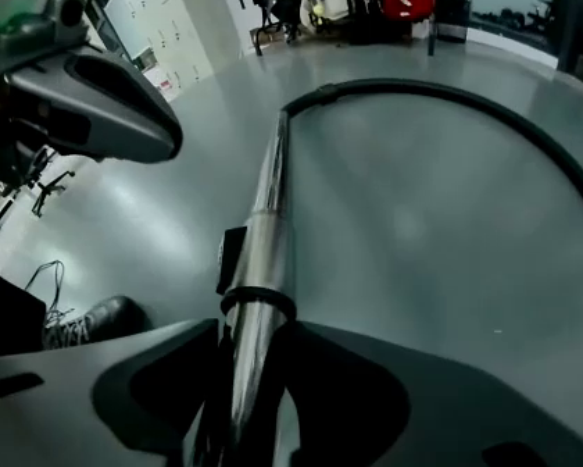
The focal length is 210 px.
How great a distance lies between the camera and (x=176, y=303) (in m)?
0.28

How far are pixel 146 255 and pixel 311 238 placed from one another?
306mm

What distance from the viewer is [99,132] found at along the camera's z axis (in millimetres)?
88

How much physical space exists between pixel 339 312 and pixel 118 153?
0.27 metres

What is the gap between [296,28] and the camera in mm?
1084

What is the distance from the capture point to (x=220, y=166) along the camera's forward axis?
45.0cm

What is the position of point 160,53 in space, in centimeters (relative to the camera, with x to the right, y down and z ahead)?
(-127.2, -186.4, 145.2)

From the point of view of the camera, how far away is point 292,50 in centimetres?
102.3

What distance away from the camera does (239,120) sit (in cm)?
57.1

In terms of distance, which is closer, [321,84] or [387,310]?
[387,310]

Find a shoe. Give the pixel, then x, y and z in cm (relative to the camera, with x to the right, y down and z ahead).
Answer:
[90, 323], at (-29.6, 14.4, 21.8)

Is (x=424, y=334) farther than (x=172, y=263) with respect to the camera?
No

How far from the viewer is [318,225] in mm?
317

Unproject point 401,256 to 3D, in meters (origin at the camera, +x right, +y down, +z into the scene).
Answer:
(0.146, 0.031, 0.270)

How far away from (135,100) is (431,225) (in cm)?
36.9

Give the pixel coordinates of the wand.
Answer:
[265,221]

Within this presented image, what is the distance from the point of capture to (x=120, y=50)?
2.63 meters

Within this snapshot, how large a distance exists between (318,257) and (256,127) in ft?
1.36

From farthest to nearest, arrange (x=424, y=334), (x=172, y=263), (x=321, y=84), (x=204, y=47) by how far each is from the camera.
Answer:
(x=204, y=47) → (x=321, y=84) → (x=172, y=263) → (x=424, y=334)
